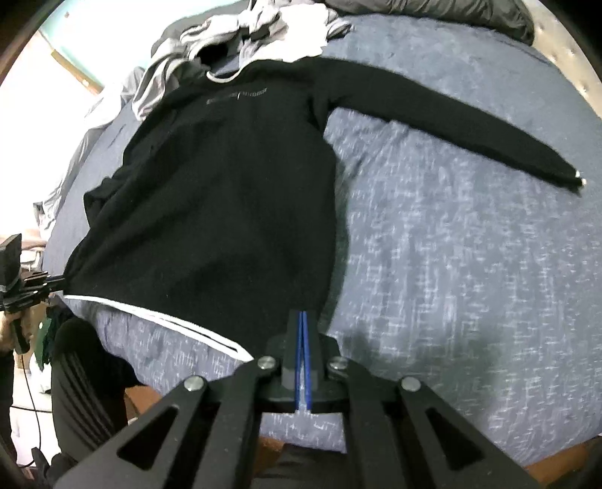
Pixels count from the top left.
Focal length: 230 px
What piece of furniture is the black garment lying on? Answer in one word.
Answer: Bed
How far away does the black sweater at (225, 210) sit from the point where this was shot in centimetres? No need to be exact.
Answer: ~26 cm
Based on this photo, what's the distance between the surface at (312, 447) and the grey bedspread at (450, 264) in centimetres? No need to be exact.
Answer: ~21 cm
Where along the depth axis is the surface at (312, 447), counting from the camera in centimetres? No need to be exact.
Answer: ~16 cm
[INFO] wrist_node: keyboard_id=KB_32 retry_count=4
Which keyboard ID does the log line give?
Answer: KB_32
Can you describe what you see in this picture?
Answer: A black long-sleeved top with white trim is spread out on a bed with a grey-blue cover, with more fabric piled at the far end and another gripper holding the top's edge at the left.
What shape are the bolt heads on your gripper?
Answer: round
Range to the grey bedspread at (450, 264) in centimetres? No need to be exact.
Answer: ~17 cm
